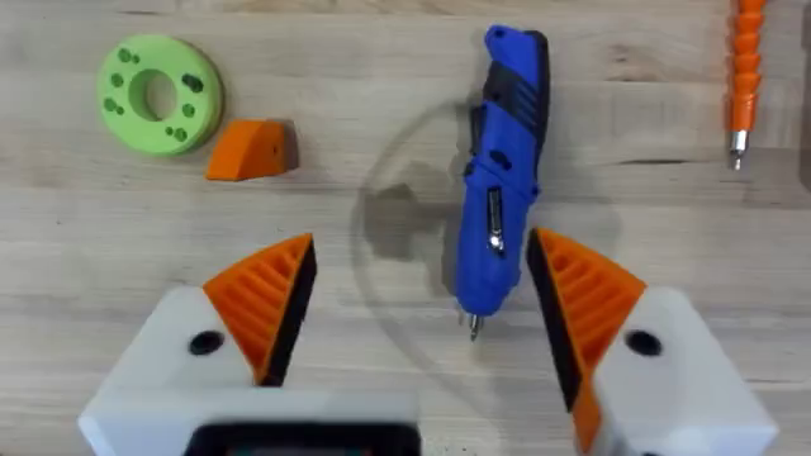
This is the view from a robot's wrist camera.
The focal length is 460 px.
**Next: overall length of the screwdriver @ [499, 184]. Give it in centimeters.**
The span of the screwdriver @ [499, 184] along its longest direction is 20.1 centimeters.

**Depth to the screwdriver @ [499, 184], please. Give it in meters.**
Along the camera's viewing axis, the screwdriver @ [499, 184] is 0.319 meters out.

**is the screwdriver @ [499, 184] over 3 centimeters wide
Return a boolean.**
true

